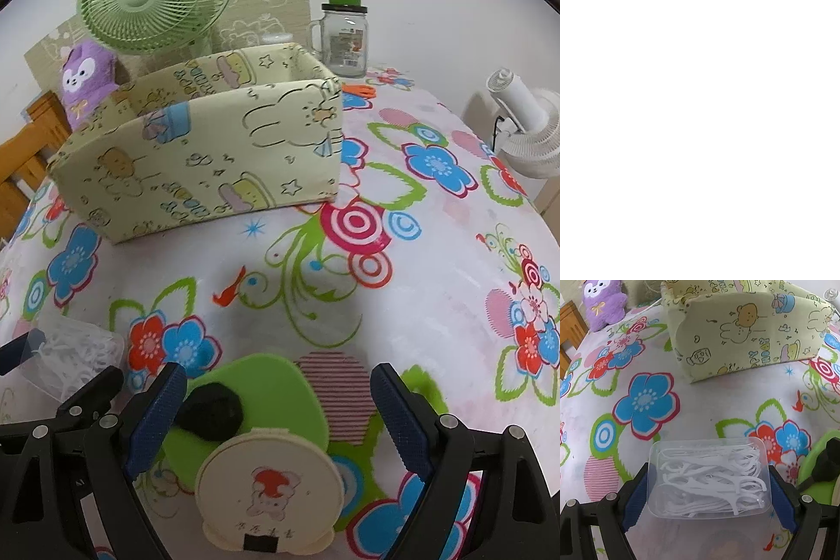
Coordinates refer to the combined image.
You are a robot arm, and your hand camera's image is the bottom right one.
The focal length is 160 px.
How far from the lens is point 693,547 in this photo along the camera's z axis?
0.330ft

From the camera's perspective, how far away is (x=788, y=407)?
14.9 centimetres

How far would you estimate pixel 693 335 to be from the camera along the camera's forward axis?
11.7 cm

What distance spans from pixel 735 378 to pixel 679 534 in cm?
17.3

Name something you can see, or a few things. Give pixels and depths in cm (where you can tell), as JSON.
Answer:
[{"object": "floral tablecloth", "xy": [731, 403], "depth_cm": 16.0}, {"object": "purple plush toy", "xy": [604, 294]}]

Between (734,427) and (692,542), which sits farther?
(734,427)

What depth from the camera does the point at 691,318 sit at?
9.9cm

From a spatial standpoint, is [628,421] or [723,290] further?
[723,290]

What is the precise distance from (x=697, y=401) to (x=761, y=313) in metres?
0.111

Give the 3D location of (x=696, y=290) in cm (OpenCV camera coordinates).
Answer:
(-0.9, -20.7, 18.4)

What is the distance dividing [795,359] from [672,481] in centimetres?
20.6

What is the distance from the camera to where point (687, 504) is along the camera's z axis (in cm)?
9.5

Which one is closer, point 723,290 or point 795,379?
point 795,379

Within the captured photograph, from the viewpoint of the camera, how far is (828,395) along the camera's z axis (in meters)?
0.149

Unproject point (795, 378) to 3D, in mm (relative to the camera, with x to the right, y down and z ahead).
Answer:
(120, -54, 166)

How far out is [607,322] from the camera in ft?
1.054

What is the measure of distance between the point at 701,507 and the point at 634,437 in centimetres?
10.2

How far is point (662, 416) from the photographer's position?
0.163 metres
